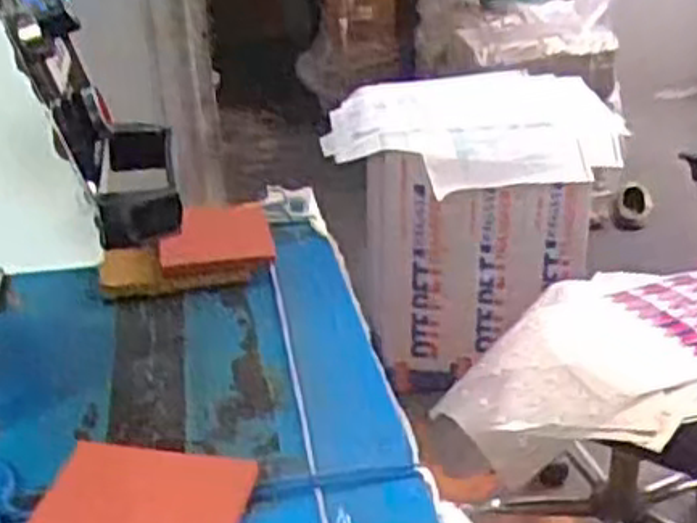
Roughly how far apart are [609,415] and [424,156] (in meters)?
0.931

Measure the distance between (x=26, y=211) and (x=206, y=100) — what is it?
4.472 feet

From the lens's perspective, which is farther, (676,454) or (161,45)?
(161,45)

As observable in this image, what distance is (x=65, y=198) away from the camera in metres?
0.472

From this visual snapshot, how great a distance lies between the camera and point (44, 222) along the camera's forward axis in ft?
1.561

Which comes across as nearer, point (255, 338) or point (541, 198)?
point (255, 338)

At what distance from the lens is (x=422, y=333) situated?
8.259 ft

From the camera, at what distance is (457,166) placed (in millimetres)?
2203

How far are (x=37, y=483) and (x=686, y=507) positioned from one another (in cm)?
160.6

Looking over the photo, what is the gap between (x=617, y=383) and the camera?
1.482 m

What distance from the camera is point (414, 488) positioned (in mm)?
475

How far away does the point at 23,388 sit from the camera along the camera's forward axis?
54.7cm

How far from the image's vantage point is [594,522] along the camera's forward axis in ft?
6.213

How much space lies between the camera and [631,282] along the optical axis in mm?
1784

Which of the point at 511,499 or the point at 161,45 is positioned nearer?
the point at 161,45

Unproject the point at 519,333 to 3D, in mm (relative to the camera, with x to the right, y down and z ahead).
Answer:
(284, 120, 1654)

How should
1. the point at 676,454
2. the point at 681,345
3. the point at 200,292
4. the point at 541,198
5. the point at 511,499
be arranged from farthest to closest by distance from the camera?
the point at 541,198, the point at 511,499, the point at 681,345, the point at 676,454, the point at 200,292

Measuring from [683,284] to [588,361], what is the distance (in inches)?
13.80

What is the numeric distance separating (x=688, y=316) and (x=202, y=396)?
131.1cm

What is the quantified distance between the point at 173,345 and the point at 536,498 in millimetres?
1408

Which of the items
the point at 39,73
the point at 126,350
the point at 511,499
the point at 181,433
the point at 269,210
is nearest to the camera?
the point at 39,73

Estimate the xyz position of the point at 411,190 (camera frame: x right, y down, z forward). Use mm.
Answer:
(142, -160, 2268)

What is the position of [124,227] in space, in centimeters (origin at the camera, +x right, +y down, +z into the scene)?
(-11.1, -1.7, 49.8)
